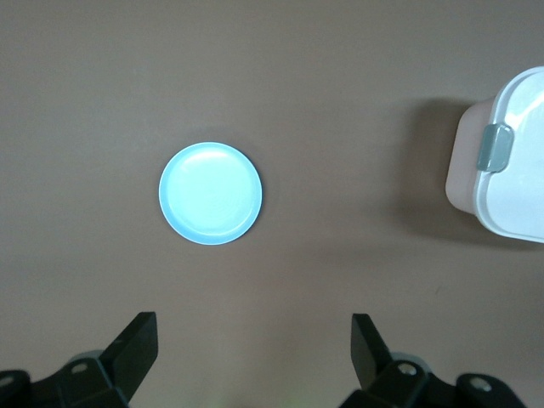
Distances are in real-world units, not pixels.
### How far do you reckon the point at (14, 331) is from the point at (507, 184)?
Just about 90.4 cm.

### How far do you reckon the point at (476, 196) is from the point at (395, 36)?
Just about 31.6 cm.

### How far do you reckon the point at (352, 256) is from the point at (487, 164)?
Just about 27.6 cm.

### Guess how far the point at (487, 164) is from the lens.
About 45.4 cm.

